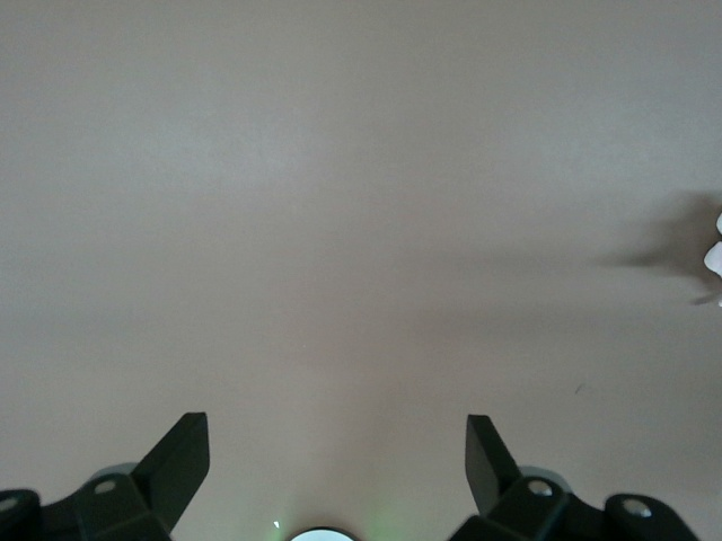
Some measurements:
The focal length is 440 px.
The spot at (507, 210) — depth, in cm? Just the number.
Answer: 60.3
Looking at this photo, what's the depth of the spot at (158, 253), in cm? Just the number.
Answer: 62.3
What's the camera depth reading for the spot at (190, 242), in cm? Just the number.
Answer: 62.0
